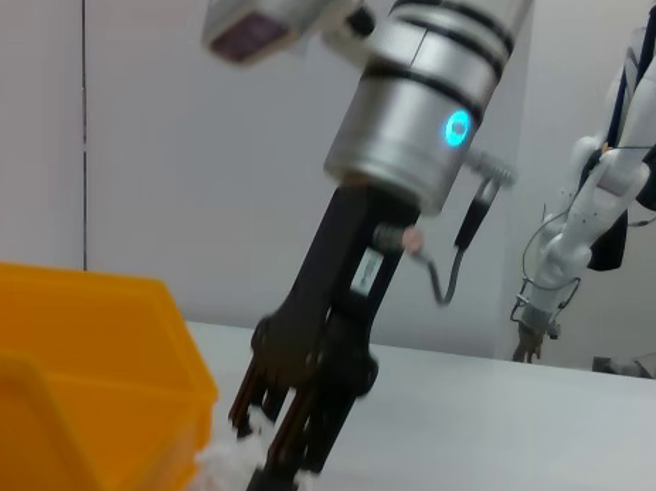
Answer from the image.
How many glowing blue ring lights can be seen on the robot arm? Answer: There is one glowing blue ring light.
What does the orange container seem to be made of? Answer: Plastic, by the look of it
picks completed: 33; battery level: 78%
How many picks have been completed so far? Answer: 33 picks
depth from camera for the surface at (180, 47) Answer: 791 mm from the camera.
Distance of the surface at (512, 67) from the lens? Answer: Approximately 756 mm.
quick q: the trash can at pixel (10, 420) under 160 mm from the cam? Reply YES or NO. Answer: NO
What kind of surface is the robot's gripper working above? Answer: A plain white tabletop
